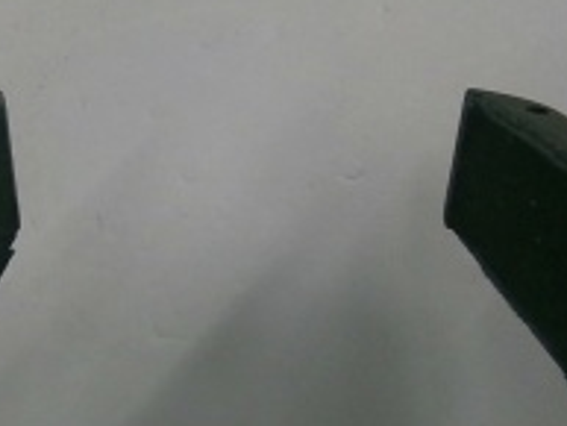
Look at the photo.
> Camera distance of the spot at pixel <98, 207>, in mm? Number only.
147
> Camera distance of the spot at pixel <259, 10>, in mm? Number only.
167
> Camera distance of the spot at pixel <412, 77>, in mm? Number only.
149
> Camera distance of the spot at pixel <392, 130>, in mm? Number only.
143
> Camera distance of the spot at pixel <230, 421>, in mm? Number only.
120
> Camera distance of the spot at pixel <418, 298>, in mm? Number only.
126
